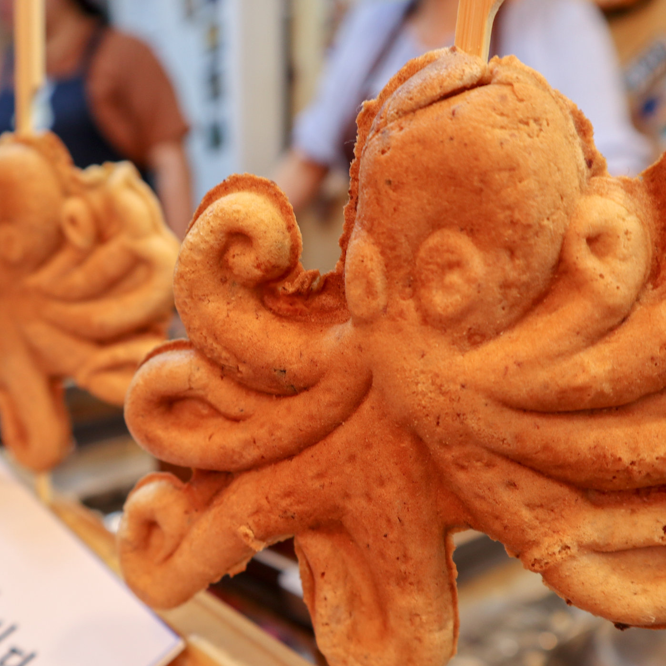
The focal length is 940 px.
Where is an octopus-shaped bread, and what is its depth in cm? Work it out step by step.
Position in the image: (40, 291)
Opposite edges: (6, 445), (66, 150)
Apparent size = √((66 - 6)² + (445 - 150)²) = 301 px
Physical size ≈ 14.5 cm
Depth = focal length × physical size / apparent size = 940 × 14.5 / 301 = 45.3 cm
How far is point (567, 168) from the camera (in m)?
0.277
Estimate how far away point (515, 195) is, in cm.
27.3
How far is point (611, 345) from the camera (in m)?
0.279
